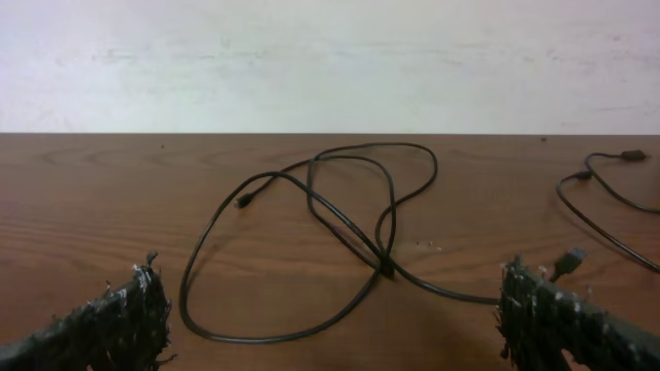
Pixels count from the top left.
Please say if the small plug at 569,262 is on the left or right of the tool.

right

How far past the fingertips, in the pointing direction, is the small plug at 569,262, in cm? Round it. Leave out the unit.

18

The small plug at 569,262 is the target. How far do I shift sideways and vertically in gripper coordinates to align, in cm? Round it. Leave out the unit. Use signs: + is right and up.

[22, -12]

